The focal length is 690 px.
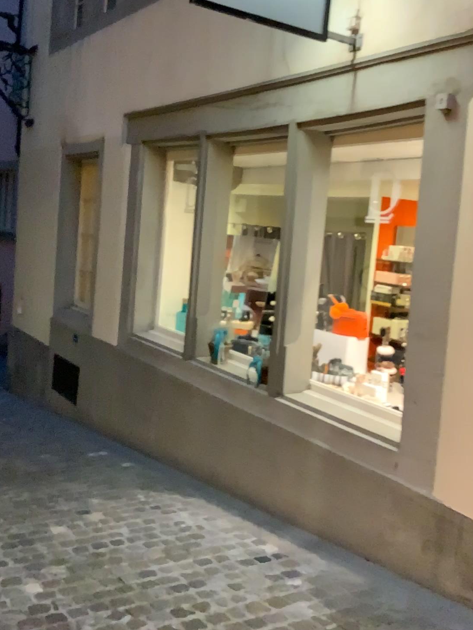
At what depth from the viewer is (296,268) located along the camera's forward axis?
423 centimetres

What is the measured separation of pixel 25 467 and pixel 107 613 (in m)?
2.32

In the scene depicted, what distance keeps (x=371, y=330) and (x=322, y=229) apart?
0.99 m

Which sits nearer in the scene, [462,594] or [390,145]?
[462,594]

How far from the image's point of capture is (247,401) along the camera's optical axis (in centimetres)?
454

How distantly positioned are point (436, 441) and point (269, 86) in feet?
7.77

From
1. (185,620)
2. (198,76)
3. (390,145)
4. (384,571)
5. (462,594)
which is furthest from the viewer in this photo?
(198,76)

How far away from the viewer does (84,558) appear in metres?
3.44

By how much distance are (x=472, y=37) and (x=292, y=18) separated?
877 millimetres

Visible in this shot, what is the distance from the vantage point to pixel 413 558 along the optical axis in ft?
10.9

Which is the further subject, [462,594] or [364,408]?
[364,408]

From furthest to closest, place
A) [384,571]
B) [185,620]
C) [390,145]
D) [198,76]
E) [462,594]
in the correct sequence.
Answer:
[198,76], [390,145], [384,571], [462,594], [185,620]

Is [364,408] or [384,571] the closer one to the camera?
[384,571]

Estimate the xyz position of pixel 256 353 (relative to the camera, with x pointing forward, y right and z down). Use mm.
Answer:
(4545, 134, 247)

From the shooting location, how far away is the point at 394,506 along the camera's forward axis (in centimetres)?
344

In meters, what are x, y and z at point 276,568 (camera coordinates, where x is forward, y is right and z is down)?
(3.39, 0.19, 1.20)

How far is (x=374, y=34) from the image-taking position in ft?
11.5

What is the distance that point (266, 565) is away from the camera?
3.43 metres

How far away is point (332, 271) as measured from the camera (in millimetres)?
4335

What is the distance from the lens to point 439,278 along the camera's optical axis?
3.21 m

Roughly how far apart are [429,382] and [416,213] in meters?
0.80

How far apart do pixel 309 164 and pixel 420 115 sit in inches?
35.8

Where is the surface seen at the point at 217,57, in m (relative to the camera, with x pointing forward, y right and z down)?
(4.71, -0.13, -1.79)
